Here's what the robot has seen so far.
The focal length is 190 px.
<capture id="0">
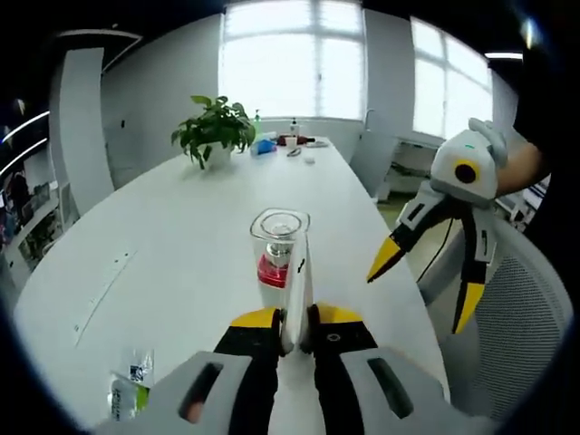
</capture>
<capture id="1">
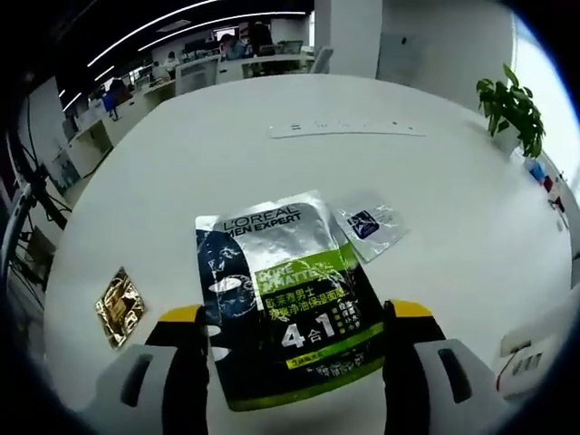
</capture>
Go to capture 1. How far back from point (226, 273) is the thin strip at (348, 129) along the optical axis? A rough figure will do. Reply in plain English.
The distance from the camera to the thin strip at (348, 129) minus the distance to point (226, 273) comes out to 15 centimetres.
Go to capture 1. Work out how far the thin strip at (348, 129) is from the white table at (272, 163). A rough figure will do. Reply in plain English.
Measured point to point, the thin strip at (348, 129) and the white table at (272, 163) are 16 centimetres apart.
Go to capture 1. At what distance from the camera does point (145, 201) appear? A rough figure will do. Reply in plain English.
Point (145, 201) sits 19 centimetres from the camera.
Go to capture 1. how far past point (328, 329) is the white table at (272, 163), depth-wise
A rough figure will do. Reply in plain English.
Compared with point (328, 329), the white table at (272, 163) is farther from the lens by 12 centimetres.
